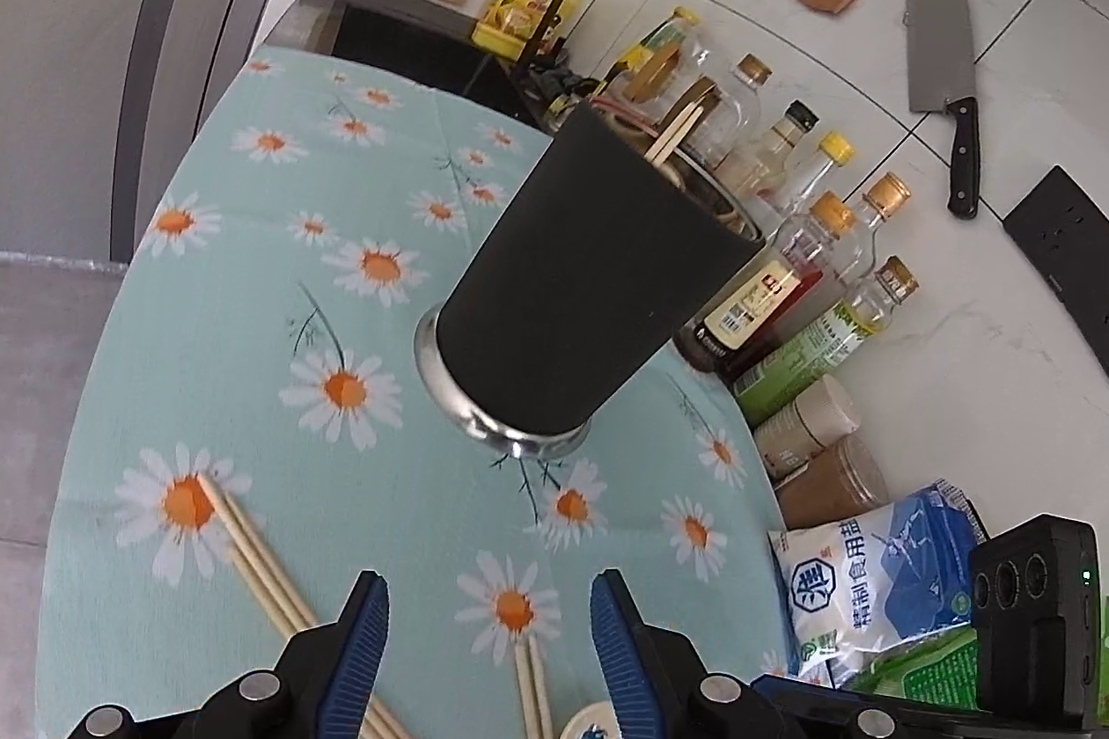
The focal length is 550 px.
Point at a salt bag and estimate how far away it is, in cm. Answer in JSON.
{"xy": [877, 583], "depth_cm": 31.4}
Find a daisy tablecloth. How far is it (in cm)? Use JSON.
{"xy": [349, 284], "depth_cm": 30.2}
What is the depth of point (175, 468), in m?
0.20
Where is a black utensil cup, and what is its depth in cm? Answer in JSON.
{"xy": [578, 293], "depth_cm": 22.2}
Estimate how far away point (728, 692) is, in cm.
7.4
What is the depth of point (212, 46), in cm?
76.2
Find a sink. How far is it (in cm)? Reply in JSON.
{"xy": [420, 47], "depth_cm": 80.4}
